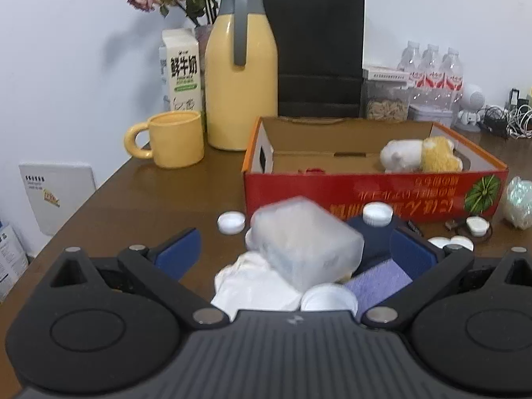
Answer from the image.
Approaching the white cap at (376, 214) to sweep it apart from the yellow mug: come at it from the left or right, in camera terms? left
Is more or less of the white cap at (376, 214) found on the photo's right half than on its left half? more
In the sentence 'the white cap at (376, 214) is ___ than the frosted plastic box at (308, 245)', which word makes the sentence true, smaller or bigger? smaller
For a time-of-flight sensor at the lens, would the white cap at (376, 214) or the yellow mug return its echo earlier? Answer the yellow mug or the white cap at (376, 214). the white cap
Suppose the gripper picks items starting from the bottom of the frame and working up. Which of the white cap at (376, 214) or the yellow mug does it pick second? the yellow mug
